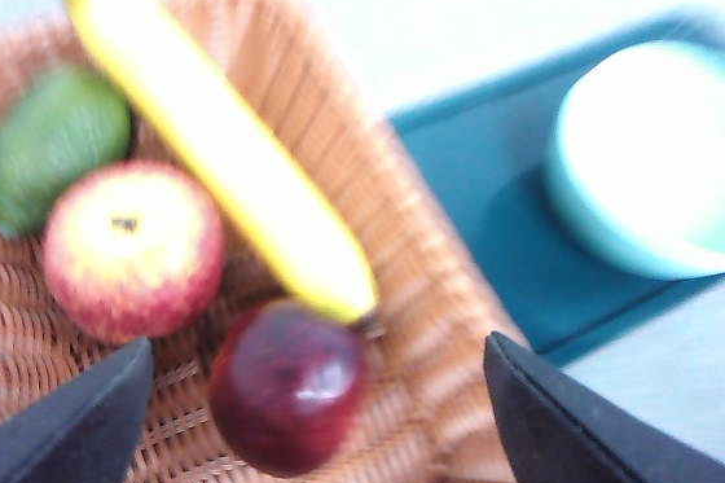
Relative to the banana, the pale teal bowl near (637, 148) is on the right in the image.
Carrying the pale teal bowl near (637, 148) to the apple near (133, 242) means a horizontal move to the left in the frame.
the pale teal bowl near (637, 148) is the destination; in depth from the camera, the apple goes farther
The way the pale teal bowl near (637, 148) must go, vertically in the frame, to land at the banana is up.
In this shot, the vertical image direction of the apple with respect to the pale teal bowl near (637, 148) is down.
